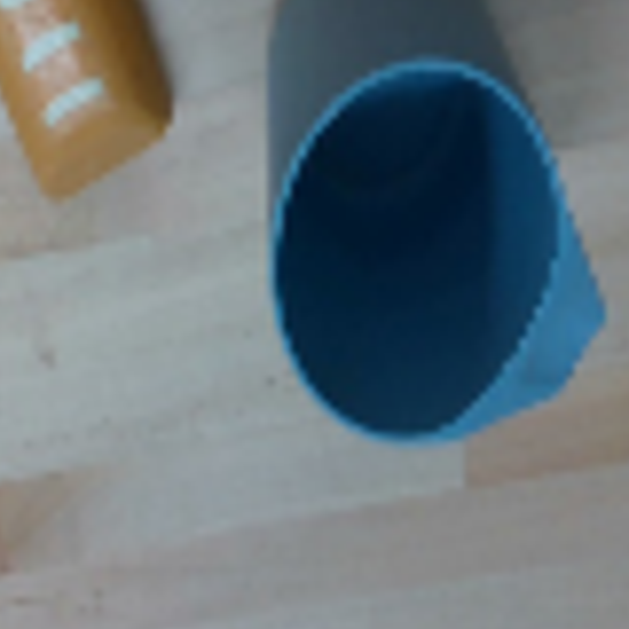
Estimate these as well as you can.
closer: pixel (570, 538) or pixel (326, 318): Pixel (326, 318).
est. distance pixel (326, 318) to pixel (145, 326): 11cm.
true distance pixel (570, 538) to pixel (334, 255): 16cm.
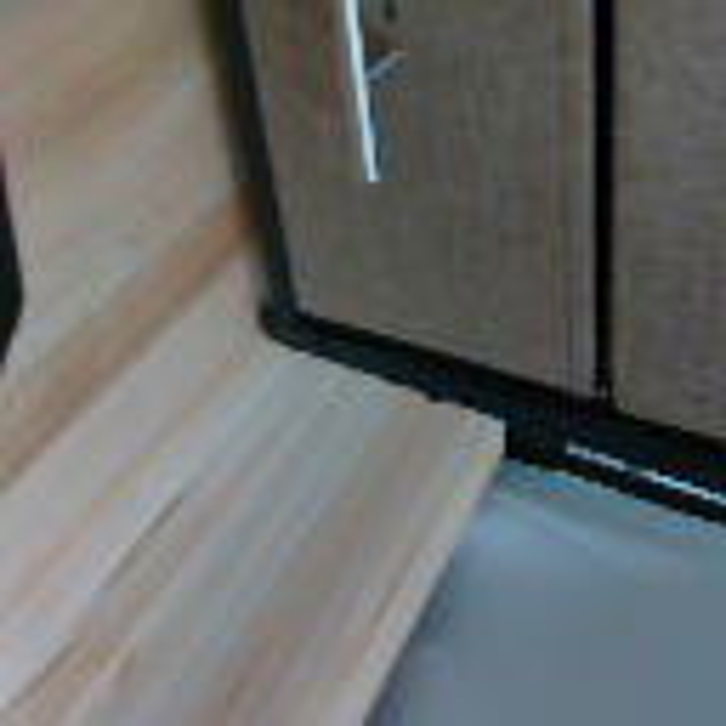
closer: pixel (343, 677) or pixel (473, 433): Pixel (343, 677).
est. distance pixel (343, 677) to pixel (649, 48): 47cm.
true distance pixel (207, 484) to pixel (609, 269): 27cm.
